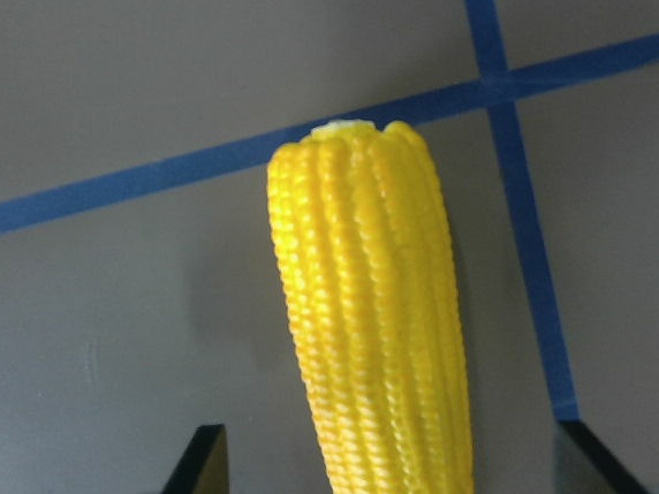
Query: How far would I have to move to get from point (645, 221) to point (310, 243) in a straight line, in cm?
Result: 13.0cm
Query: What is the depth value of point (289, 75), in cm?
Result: 17.6cm
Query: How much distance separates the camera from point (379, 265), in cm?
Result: 13.9cm
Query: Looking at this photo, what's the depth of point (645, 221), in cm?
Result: 19.0cm
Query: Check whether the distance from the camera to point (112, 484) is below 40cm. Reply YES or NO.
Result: YES
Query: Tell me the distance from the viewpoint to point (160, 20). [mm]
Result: 172mm
